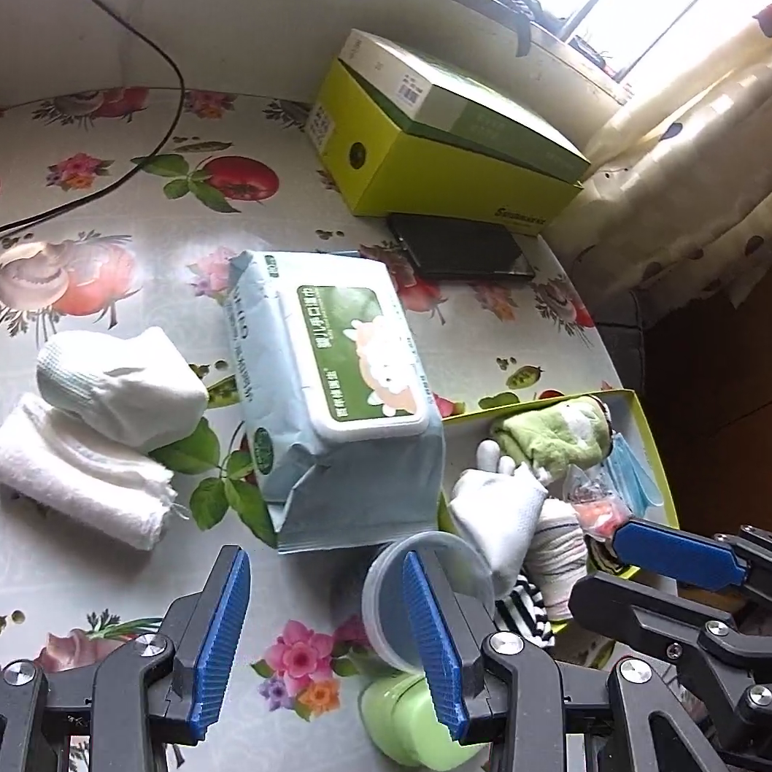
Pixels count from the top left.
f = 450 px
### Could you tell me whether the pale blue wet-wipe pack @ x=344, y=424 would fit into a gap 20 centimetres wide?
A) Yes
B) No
A)

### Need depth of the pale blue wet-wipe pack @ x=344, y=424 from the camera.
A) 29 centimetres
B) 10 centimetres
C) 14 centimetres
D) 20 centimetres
D)

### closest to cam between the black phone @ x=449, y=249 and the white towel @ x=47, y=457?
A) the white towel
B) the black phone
A)

